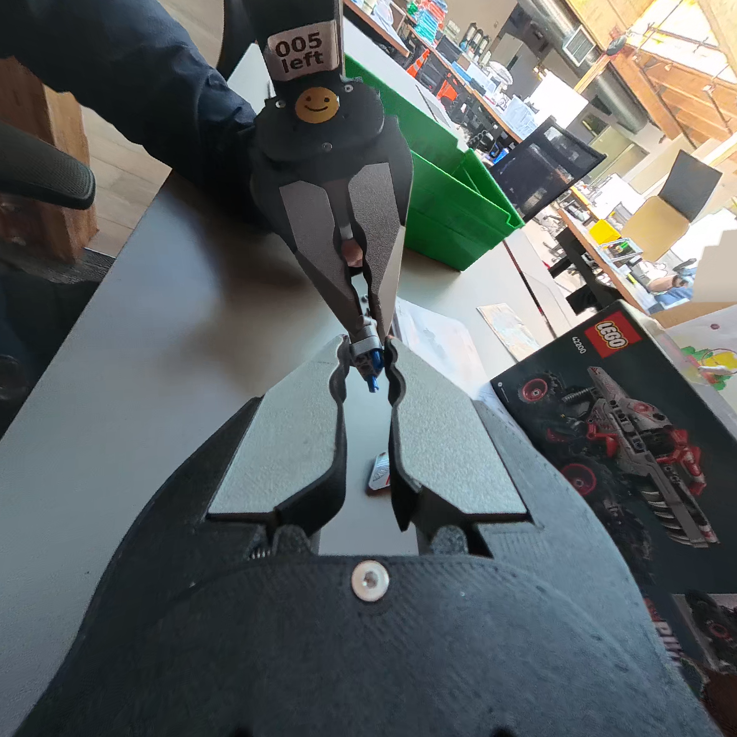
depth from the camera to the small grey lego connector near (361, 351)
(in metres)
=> about 0.143 m
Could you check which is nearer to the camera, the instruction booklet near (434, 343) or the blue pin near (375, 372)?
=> the blue pin
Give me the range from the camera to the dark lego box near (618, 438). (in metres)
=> about 0.246 m
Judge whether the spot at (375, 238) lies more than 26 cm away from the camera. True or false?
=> false
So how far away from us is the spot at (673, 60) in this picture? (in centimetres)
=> about 491.5 cm
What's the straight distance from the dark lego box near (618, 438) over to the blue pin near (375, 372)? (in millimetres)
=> about 226 mm
